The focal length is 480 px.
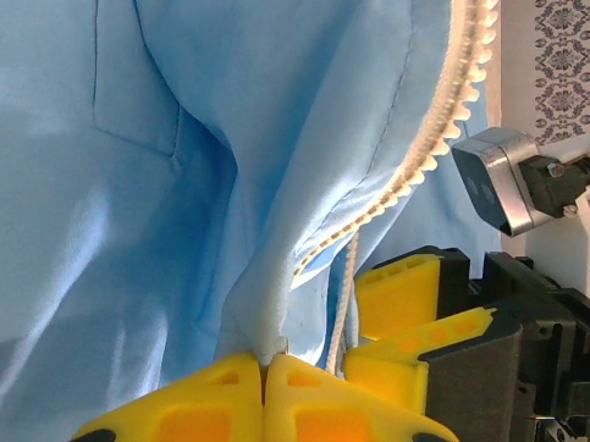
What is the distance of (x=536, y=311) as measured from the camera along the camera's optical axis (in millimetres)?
187

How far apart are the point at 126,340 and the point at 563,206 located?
0.175 meters

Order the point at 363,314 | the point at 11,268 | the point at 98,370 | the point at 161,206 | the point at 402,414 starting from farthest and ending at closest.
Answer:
the point at 363,314 > the point at 161,206 > the point at 98,370 > the point at 11,268 > the point at 402,414

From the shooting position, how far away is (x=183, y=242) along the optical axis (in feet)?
0.538

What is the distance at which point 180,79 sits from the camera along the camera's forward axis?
0.456 ft

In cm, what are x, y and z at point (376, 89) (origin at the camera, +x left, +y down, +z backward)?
(-1.6, -2.5, -9.3)

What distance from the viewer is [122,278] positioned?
0.471 feet

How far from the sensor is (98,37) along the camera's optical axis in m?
0.132

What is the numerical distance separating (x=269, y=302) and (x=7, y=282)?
67 millimetres

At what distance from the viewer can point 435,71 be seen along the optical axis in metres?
0.093

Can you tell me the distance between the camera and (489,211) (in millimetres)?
221

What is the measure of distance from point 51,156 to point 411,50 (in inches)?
3.59

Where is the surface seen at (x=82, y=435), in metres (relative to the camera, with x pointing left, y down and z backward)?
(0.028, 0.029, -0.063)

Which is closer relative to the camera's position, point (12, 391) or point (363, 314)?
point (12, 391)

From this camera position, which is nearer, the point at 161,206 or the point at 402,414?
the point at 402,414

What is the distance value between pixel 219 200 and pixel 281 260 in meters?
0.087

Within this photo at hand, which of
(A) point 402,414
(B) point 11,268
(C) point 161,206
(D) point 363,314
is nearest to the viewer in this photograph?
(A) point 402,414

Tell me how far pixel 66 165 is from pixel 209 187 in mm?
57

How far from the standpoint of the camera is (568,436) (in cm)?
19.9

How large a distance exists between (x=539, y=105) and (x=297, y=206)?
74.0cm

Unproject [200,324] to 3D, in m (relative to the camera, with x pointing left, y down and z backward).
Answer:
(0.033, 0.036, -0.167)

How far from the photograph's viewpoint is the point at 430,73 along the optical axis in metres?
0.093

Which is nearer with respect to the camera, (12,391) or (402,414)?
(402,414)
